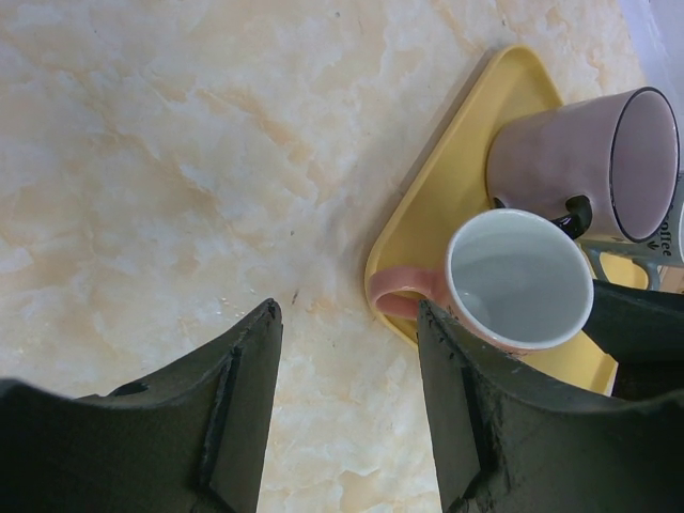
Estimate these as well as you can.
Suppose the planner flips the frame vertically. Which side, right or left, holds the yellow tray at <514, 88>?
Right.
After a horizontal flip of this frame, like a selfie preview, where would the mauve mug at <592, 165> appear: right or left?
Left.
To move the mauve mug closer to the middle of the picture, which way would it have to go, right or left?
Left.
